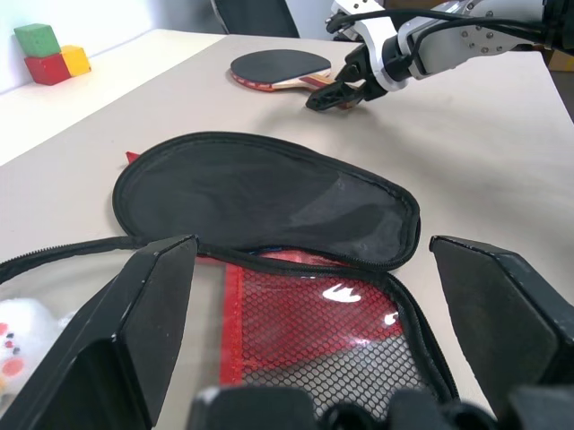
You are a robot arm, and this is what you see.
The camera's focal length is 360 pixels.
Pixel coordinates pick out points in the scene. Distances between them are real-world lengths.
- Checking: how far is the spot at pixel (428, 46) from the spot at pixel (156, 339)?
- Approx. 0.371 metres
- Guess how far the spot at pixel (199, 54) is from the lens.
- Approx. 0.687 metres
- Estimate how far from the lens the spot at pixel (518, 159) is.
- Approx. 0.368 metres
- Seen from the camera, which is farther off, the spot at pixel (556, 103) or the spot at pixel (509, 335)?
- The spot at pixel (556, 103)
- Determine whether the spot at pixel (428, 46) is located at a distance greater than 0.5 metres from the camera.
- Nope
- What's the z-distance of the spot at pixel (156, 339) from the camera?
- Approx. 0.070 metres
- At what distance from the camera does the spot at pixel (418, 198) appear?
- Approx. 0.333 metres
